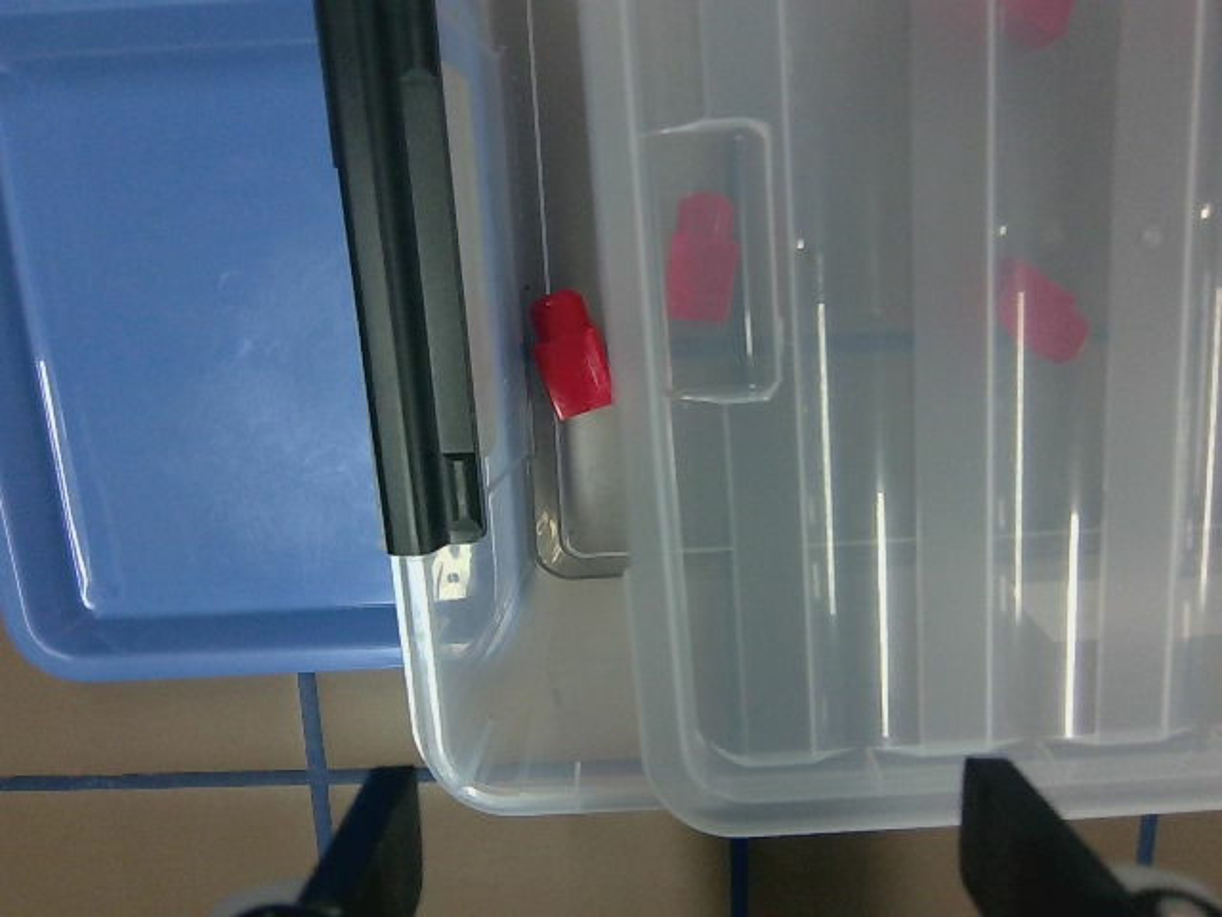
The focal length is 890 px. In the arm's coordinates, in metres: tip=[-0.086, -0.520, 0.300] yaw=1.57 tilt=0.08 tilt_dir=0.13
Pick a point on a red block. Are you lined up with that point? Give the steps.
Red block: pixel (569, 352)
Going straight down, the gripper lands at: (638, 465)
Error right in the picture ≈ -0.031 m
Error up in the picture ≈ 0.061 m
Picture right, in the arm's axes = (cos(yaw), sin(yaw)) = (cos(1.57), sin(1.57)) = (0.001, 1.000)
Picture up, in the arm's axes = (-sin(yaw), cos(yaw)) = (-1.000, 0.001)
Move = error right * picture right + error up * picture up = -0.031 * (0.001, 1.000) + 0.061 * (-1.000, 0.001) = (-0.061, -0.031) m
New position = tip + move = (-0.086, -0.520) + (-0.061, -0.031) = (-0.147, -0.551) m
Distance to move = sqrt((-0.061)^2 + (-0.031)^2) = 0.068 m
Lined up (within 0.02 m)? 0.068 >= 0.02, so no
